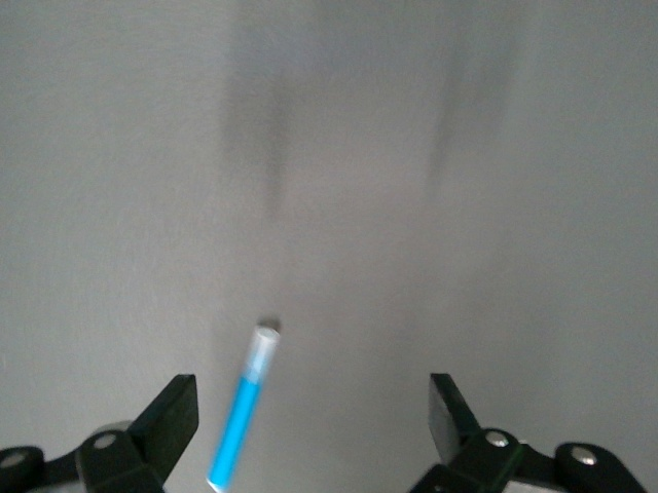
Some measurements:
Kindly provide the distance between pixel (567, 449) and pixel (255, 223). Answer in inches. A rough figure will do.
~7 inches
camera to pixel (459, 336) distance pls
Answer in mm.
Depth: 291 millimeters.
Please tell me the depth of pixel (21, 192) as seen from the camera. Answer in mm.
About 211 millimeters from the camera.
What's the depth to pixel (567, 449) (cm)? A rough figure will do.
Somewhere near 10 centimeters.
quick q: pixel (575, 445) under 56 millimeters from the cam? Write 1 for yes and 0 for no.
0
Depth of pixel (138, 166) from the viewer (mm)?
Somewhere near 217 millimeters.
